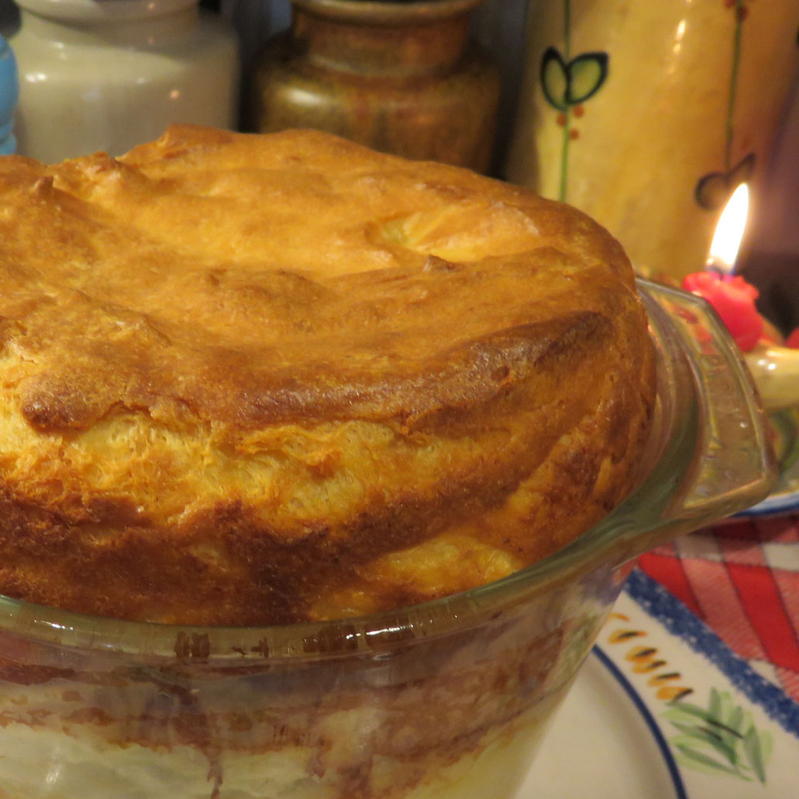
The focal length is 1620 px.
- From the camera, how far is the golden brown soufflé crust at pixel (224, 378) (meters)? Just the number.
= 0.366
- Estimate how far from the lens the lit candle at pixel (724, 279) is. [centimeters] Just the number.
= 56.3
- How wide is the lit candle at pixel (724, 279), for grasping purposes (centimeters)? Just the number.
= 2.4
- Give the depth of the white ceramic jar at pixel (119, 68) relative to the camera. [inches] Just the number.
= 24.5
